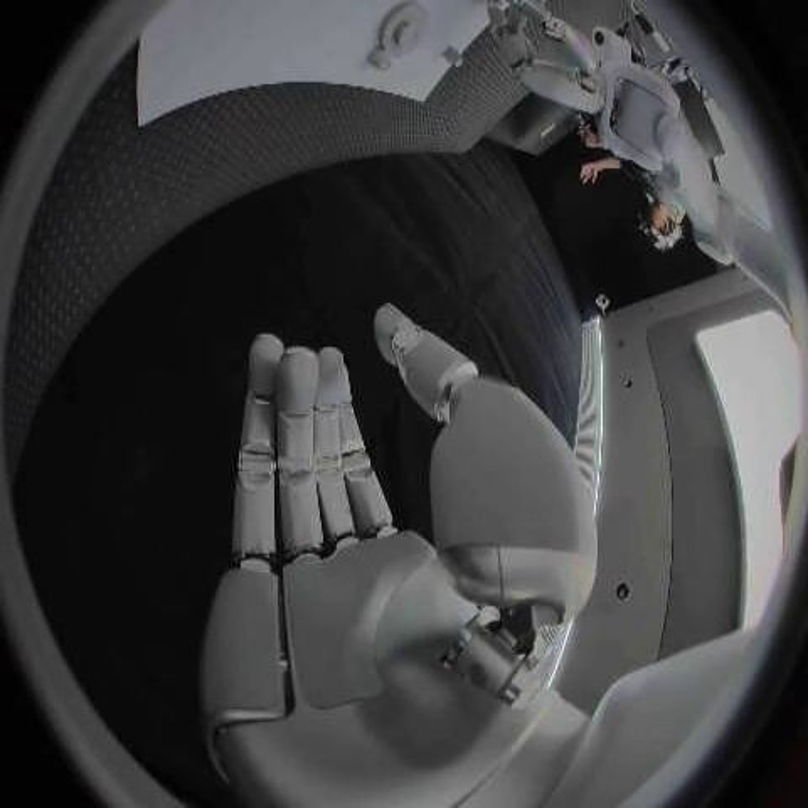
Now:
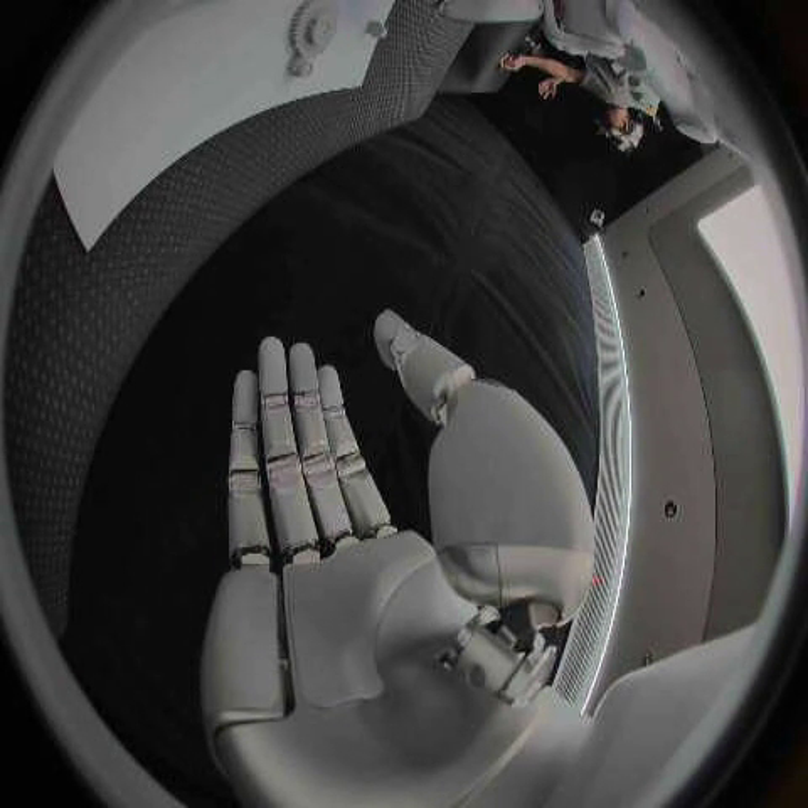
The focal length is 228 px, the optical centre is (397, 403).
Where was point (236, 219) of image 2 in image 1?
[277, 172]
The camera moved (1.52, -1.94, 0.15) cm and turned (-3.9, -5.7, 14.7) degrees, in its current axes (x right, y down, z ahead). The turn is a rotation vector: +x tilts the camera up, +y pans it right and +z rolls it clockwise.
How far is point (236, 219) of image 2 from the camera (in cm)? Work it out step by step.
In image 1: (277, 172)
Lens distortion: too large to triangulate
Estimated depth ≈ 21.4 cm
